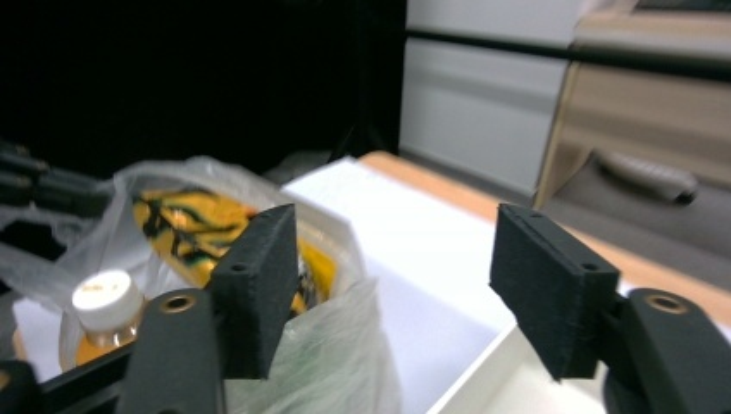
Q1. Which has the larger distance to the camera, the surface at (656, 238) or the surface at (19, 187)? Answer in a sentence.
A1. The surface at (656, 238), it's more distant.

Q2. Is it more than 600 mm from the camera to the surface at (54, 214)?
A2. nope

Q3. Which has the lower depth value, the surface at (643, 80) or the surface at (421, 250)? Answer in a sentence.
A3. It looks like the surface at (421, 250) is nearer.

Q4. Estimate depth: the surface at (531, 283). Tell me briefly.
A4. 84 mm or so.

